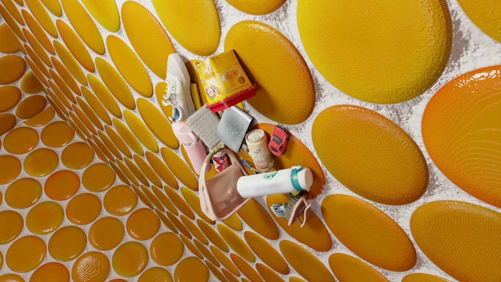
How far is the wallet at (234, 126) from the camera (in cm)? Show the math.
Opposite edges: (241, 109), (225, 145)
Actual span parallel to the image plane ≈ 11.2 cm
Span in pixels = sqrt((241 - 225)^2 + (145 - 109)^2) = 39 px
Focal length ≈ 360 px
Distance = focal length * actual span / span in pixels = 360 * 11.2 / 39 = 103.4 cm
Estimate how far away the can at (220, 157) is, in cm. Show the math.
Opposite edges: (216, 144), (222, 170)
Actual span parallel to the image plane ≈ 9.2 cm
Span in pixels = sqrt((222 - 216)^2 + (170 - 144)^2) = 27 px
Distance = focal length * actual span / span in pixels = 360 * 9.2 / 27 = 122.7 cm
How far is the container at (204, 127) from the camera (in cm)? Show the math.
Opposite edges: (193, 112), (219, 141)
Actual span parallel to the image plane ≈ 11.9 cm
Span in pixels = sqrt((219 - 193)^2 + (141 - 112)^2) = 39 px
Distance = focal length * actual span / span in pixels = 360 * 11.9 / 39 = 109.8 cm
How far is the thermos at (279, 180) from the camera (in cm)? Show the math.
Opposite edges: (236, 186), (312, 176)
Actual span parallel to the image plane ≈ 21.3 cm
Span in pixels = sqrt((312 - 236)^2 + (186 - 176)^2) = 77 px
Distance = focal length * actual span / span in pixels = 360 * 21.3 / 77 = 99.6 cm
